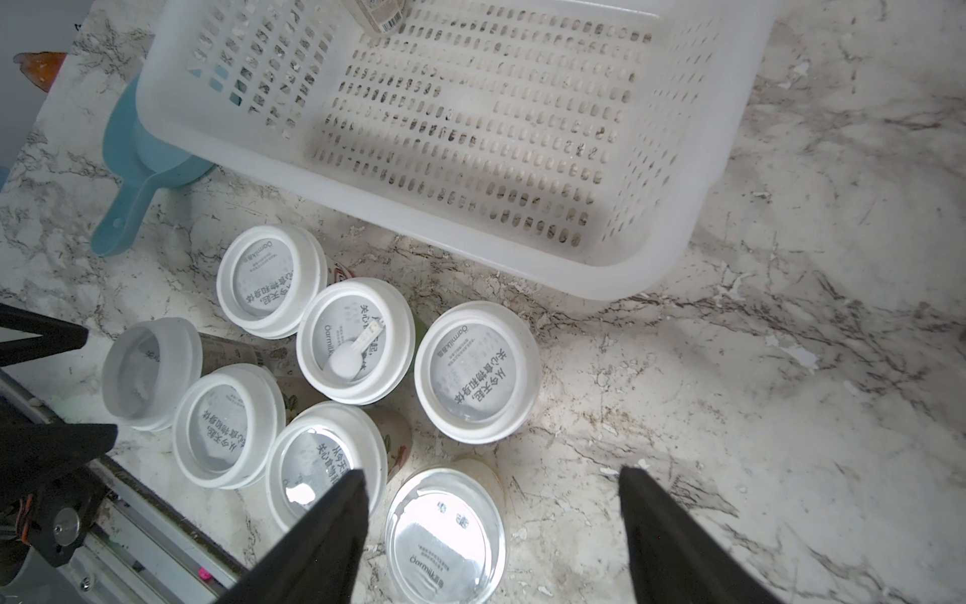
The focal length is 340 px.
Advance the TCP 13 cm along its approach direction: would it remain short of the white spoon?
No
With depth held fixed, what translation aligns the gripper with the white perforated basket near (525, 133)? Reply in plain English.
2.9 cm to the right and 7.8 cm up in the end effector's frame.
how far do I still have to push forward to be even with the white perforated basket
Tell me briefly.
Something like 24.0 cm.
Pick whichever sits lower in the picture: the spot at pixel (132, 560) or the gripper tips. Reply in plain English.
The spot at pixel (132, 560) is lower in the picture.
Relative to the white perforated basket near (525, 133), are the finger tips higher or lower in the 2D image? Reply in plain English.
The finger tips are lower in the 2D image.
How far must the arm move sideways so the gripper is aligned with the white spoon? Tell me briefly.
I'd say 8.6 cm to the left.
